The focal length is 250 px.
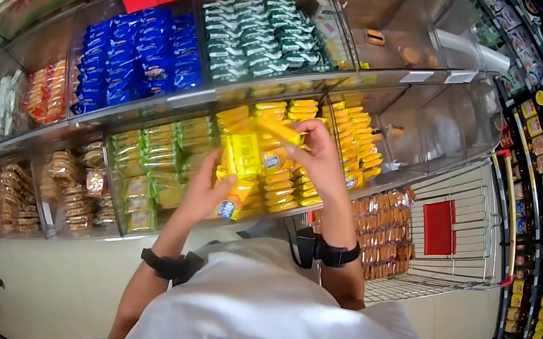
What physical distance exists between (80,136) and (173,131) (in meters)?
0.29

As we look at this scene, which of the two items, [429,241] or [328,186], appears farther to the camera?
[429,241]

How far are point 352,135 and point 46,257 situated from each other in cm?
171.3

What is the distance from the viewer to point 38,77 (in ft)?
1.47

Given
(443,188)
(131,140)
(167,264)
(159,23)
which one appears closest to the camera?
(167,264)

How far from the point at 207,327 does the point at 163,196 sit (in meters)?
0.45

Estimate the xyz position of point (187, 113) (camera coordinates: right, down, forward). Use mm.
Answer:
(-212, -140, 593)

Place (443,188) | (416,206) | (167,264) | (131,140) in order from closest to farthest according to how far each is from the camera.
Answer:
(167,264) < (131,140) < (443,188) < (416,206)

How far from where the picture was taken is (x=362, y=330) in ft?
0.65

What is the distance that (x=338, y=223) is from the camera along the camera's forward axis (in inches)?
14.13

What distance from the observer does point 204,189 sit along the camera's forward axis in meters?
0.37

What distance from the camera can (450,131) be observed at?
78.5cm

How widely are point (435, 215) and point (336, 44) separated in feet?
2.55

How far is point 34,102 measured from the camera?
43.7 centimetres

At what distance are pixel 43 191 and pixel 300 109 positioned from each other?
0.89 m

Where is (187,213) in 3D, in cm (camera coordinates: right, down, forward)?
(-12.6, 6.8, 35.8)

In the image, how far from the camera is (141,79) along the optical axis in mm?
434

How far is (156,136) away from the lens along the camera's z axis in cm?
57.9

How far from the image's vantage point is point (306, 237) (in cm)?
38.6

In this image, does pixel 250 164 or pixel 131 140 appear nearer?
pixel 250 164

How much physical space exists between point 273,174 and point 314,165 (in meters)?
0.27

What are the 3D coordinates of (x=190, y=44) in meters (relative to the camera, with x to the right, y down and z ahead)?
(-0.183, -0.284, 0.493)

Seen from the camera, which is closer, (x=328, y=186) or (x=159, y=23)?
(x=328, y=186)
